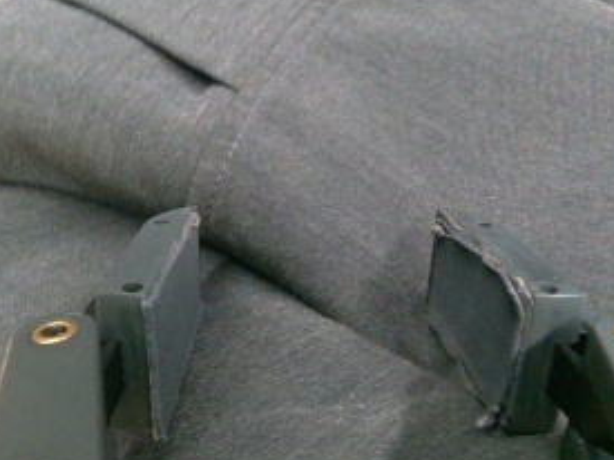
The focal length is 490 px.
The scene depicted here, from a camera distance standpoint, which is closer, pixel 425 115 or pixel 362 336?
pixel 362 336

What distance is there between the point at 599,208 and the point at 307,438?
119 mm

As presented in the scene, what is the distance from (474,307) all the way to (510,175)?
3.27 inches

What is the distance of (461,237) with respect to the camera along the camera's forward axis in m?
0.096

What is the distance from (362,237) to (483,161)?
56 mm

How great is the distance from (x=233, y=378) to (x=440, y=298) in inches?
1.86

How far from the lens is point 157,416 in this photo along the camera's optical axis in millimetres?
78

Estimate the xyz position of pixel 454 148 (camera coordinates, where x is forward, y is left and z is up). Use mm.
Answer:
(161, -48, 27)

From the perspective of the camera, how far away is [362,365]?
0.351 ft

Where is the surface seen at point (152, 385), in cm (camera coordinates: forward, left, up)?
(7.6, 2.5, -2.5)

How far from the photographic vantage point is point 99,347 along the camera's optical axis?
67 mm

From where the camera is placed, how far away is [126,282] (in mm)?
75

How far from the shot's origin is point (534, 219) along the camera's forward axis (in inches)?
5.91

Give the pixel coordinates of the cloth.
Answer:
[429,101]

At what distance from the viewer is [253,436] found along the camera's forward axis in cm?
9.2

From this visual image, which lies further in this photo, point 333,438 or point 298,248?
point 298,248

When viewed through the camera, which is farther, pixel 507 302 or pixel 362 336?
pixel 362 336

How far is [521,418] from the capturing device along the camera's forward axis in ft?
0.268
